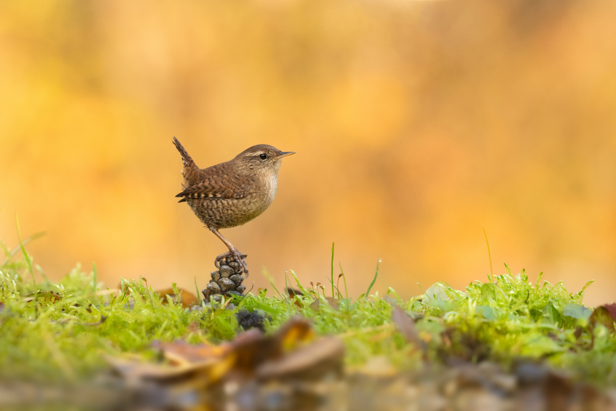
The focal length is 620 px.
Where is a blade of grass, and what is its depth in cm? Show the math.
Position in the image: (24, 250)
Opposite edges: (15, 213), (35, 284)
Apparent size = √((35 - 15)² + (284 - 213)²) = 74 px
Physical size ≈ 3.9 cm
Distance from the camera = focal length × physical size / apparent size = 620 × 3.9 / 74 = 32.7 cm
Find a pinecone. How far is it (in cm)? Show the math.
Position in the image: (226, 280)
Opposite edges: (207, 300), (241, 264)
Apparent size = √((241 - 207)² + (300 - 264)²) = 50 px
Physical size ≈ 2.8 cm
Distance from the camera = focal length × physical size / apparent size = 620 × 2.8 / 50 = 34.7 cm
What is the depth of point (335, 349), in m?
0.202
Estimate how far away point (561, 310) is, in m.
0.301
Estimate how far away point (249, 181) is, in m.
0.471
